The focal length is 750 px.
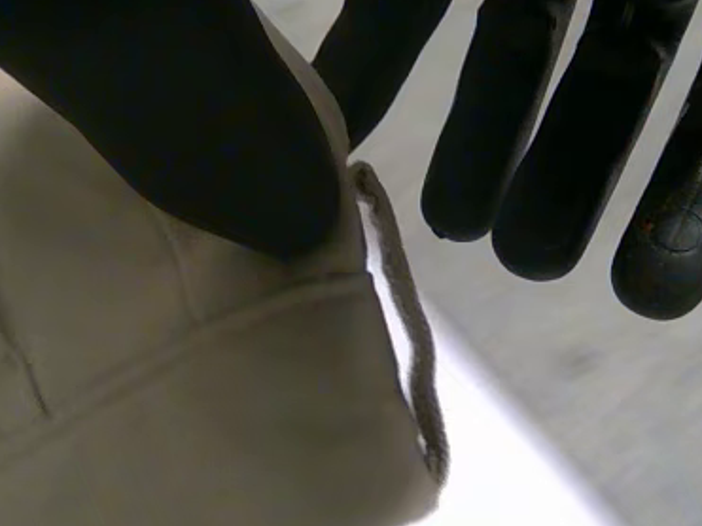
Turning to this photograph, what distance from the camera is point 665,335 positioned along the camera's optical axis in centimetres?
57.4

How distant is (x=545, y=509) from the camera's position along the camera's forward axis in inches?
21.01

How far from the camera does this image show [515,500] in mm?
514

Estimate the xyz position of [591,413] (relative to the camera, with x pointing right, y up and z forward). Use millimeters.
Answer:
(202, -127, 607)

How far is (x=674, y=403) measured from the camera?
57.3 centimetres

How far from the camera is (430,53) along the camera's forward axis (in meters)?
0.66

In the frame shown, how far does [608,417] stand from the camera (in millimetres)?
600

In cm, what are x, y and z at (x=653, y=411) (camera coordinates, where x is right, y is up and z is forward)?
(24.7, -12.1, 58.1)

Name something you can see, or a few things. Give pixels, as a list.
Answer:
- waistband [78,475]

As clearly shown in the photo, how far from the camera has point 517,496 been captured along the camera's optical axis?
1.709 ft

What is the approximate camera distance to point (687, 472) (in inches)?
22.43
